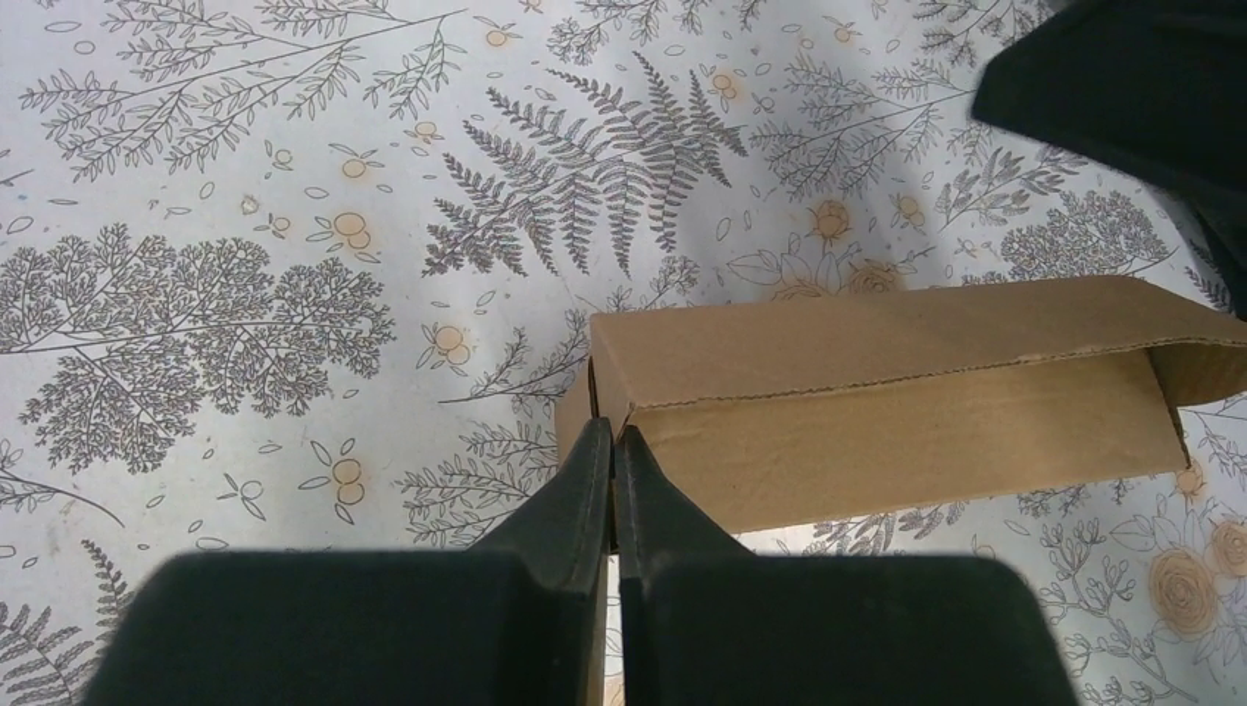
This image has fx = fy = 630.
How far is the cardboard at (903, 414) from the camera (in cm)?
17.5
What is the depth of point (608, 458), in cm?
12.2
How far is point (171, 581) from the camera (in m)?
0.033
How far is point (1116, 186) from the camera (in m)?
0.345
